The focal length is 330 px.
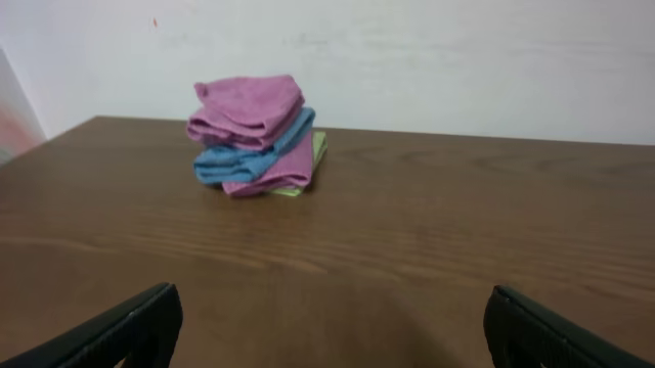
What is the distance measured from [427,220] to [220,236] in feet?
0.778

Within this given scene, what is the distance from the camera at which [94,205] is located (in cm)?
41.4

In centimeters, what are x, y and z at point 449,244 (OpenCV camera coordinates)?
(12.8, 6.4, 35.6)

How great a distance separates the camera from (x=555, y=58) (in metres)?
0.541

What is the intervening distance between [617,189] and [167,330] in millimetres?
566

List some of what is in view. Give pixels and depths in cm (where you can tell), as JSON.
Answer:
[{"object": "yellow-green cloth", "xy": [318, 147]}, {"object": "white wall", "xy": [430, 51], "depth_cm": 56.6}, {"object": "folded blue cloth", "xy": [251, 159], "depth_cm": 39.6}]

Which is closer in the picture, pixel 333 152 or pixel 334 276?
pixel 334 276

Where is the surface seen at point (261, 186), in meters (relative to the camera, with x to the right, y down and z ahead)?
(-0.086, 0.002, 0.415)

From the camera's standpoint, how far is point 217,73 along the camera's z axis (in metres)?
0.641

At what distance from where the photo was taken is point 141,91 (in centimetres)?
68.5

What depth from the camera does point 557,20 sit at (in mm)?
516

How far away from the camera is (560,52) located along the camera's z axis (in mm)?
536

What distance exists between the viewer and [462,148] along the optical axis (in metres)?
0.551

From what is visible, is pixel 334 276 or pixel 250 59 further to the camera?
pixel 250 59

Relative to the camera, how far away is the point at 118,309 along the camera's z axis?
2.92 inches

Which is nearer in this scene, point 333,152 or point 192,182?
point 192,182

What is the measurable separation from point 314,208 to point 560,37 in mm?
482

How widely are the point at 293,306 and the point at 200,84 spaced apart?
29.4 centimetres
